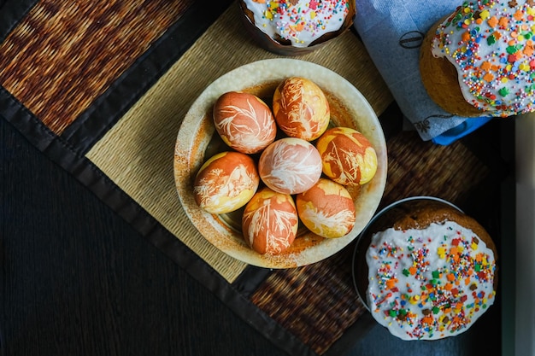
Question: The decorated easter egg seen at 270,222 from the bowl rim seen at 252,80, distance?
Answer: 132mm.

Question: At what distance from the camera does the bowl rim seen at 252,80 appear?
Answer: 671mm.

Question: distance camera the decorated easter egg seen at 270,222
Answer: 643mm.

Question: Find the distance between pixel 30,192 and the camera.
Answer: 741mm.

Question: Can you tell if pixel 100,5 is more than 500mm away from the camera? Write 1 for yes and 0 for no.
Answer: 1

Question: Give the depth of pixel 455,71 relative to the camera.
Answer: 645mm.

